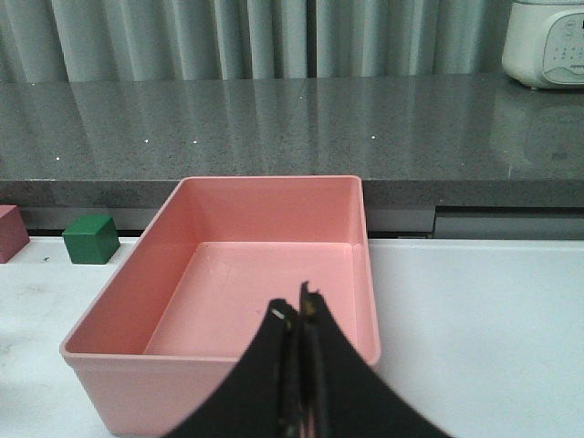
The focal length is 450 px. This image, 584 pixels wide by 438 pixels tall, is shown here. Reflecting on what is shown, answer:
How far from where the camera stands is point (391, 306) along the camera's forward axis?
51.3cm

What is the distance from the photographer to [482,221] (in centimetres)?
62.3

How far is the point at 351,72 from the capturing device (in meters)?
1.154

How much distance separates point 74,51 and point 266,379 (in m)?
1.304

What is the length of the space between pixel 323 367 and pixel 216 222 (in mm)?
556

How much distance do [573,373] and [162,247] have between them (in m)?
0.436

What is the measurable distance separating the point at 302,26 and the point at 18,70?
0.795 m

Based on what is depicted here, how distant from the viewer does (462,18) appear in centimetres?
107.3

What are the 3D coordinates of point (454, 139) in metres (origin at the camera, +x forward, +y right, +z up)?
(0.717, 0.263, 0.110)

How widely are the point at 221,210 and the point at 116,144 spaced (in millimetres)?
254

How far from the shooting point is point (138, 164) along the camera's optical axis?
67.0 centimetres

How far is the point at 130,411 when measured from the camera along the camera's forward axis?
0.366 meters

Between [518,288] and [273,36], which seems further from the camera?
[273,36]

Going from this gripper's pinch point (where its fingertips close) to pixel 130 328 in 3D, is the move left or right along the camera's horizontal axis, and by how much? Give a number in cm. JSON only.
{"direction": "left", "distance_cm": 15.7}

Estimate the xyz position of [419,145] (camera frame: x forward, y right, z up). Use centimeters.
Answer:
(70.0, 20.2, 9.8)

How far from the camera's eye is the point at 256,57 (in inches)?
45.04

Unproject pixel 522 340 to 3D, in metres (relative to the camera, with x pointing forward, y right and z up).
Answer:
(0.460, 0.237, -0.134)

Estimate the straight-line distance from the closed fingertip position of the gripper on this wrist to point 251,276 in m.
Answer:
0.458

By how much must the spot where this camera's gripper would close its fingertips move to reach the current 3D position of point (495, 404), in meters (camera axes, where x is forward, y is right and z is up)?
(0.280, 0.178, -0.140)

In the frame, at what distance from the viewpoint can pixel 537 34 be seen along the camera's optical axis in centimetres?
86.8

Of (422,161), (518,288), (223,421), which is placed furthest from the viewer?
(422,161)

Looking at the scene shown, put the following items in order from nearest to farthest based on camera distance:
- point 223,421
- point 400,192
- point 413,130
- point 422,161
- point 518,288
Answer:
point 223,421
point 518,288
point 400,192
point 422,161
point 413,130

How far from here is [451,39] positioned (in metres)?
1.105

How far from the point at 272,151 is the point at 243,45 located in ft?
1.873

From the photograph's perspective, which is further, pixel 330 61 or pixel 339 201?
pixel 330 61

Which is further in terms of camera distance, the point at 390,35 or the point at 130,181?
the point at 390,35

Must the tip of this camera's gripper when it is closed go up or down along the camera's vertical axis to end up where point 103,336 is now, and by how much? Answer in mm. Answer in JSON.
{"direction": "down", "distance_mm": 79}
